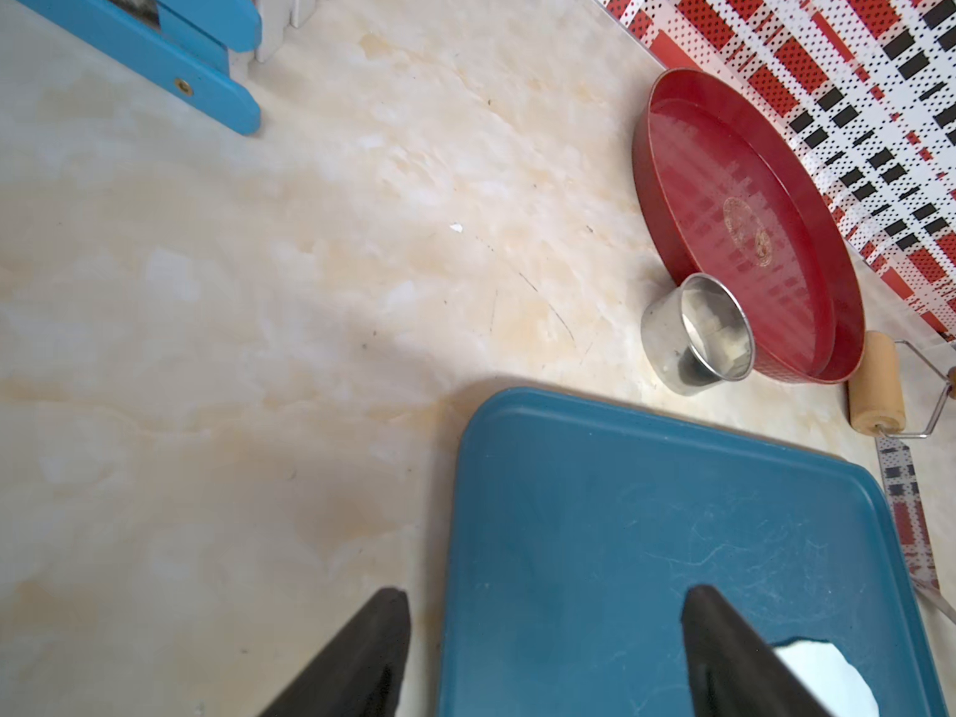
Q: Robot, is the dough seen at <836, 692> under 16 inches from your finger tips? Answer yes or no.
A: yes
Q: Robot, is the tray seen at <586, 490> under 2 inches from your finger tips? Answer yes or no.
A: no
